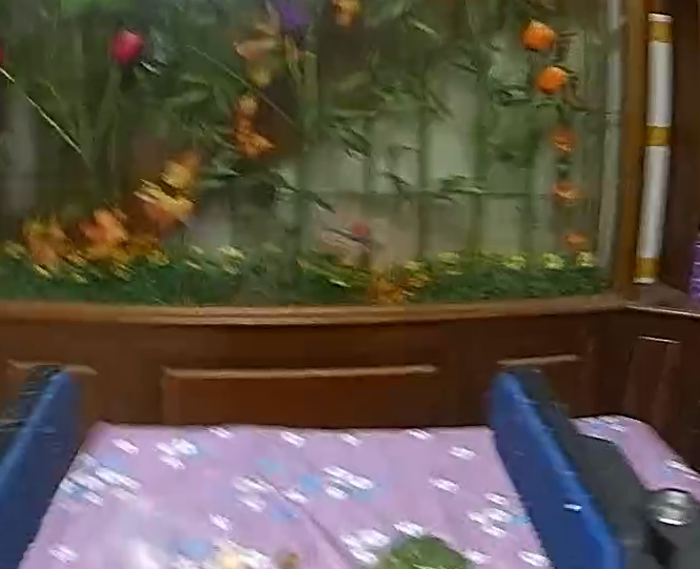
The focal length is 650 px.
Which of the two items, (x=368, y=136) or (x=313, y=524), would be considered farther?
(x=368, y=136)

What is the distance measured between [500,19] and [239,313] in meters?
1.00

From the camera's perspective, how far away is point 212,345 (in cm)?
155.4

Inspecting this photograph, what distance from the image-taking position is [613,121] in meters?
1.67

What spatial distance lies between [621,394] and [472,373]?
48.3 cm

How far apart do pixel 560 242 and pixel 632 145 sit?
1.105ft

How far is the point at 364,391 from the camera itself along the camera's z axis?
1.63 meters

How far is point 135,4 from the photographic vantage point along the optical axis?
53.79 inches

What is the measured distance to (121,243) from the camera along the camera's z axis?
59.79 inches

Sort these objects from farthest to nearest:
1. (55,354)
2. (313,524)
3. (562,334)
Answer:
1. (562,334)
2. (55,354)
3. (313,524)

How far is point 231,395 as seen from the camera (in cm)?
158.4

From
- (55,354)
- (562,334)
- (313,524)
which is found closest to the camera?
(313,524)

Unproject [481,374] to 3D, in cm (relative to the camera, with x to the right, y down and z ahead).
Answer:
(34.8, 24.2, 167.4)

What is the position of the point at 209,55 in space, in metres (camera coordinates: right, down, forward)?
(-0.329, -0.540, 1.434)

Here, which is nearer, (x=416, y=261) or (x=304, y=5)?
(x=304, y=5)

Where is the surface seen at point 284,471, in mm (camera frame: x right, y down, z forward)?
(-87, 261, 870)

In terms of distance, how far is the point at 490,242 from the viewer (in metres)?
1.72

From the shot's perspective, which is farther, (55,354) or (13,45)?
(55,354)

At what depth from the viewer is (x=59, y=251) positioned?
59.55 inches

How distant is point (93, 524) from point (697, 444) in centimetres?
166.6

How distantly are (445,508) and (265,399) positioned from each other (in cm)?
86.7

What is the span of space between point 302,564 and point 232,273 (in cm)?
102.0

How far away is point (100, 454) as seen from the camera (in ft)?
2.82
